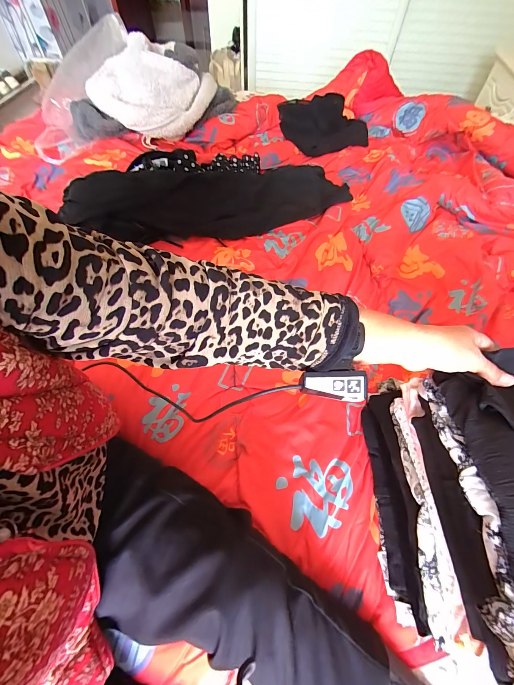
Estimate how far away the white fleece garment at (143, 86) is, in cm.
88.2
